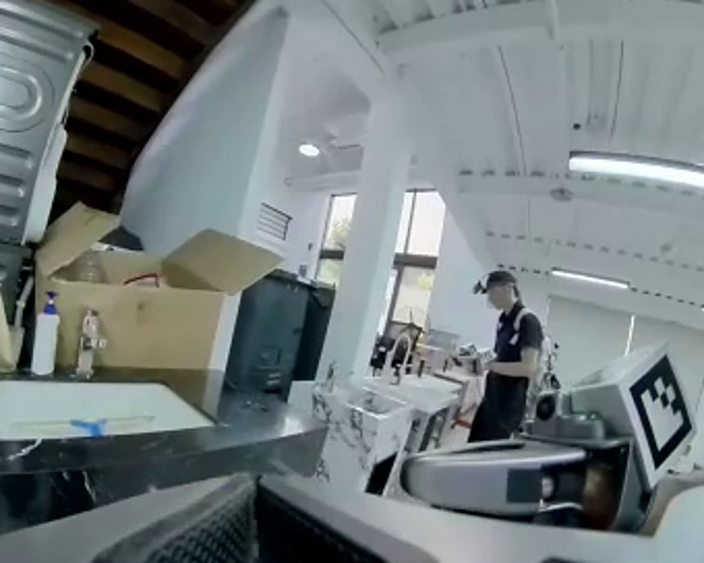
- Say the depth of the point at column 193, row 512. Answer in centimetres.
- 6.0 cm.
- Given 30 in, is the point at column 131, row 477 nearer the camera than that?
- Yes.
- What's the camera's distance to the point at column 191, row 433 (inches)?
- 19.0 in.
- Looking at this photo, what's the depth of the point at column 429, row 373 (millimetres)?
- 3563 mm.
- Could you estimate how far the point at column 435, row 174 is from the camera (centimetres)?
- 313.7 cm.
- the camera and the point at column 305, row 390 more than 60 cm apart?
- Yes.
